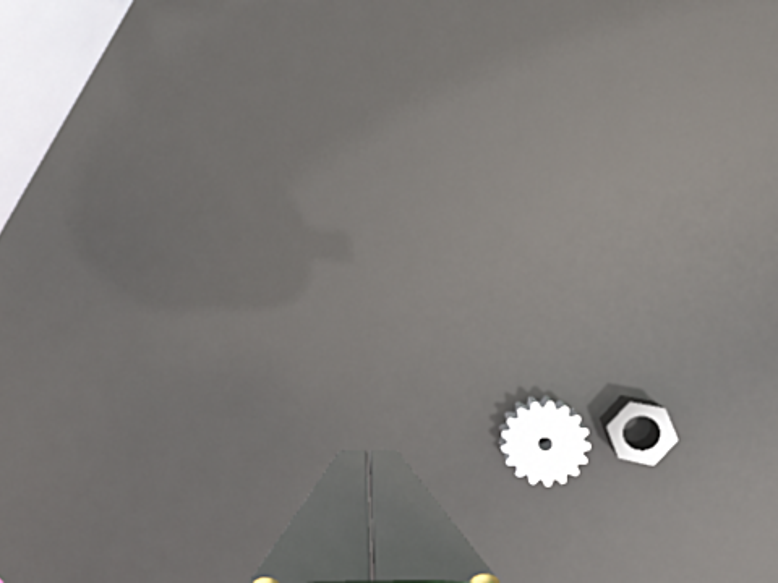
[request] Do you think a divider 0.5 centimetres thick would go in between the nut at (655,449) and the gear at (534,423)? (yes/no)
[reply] yes
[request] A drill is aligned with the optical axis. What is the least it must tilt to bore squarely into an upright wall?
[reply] approx. 83°
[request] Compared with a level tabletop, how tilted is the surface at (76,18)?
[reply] approx. 90°
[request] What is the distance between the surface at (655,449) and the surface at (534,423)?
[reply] approx. 5.2 centimetres
